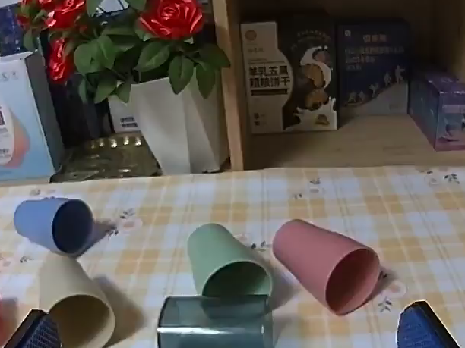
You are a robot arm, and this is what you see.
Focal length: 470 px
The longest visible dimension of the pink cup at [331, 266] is 4.7 inches.
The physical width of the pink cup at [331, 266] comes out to 2.5 inches.
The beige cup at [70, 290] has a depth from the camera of 16.3 inches.
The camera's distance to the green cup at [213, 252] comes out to 18.0 inches.
